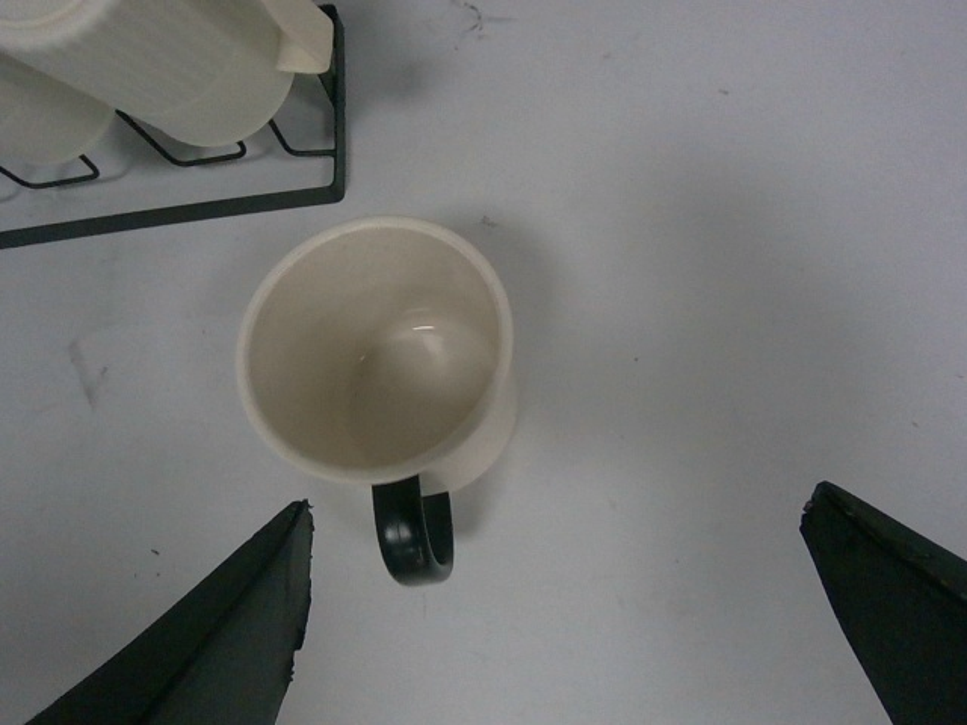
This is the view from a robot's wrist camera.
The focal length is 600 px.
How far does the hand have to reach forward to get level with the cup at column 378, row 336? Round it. Approx. 0.19m.
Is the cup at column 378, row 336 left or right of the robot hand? Left, no doubt.
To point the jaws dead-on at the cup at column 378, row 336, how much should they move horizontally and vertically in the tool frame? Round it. It's 0.06m to the left and 0.06m down in the gripper's frame.
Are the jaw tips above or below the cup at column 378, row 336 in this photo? The jaw tips appear below the cup at column 378, row 336 in the photo.
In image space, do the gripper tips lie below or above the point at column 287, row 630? In the picture, the gripper tips are above the point at column 287, row 630.
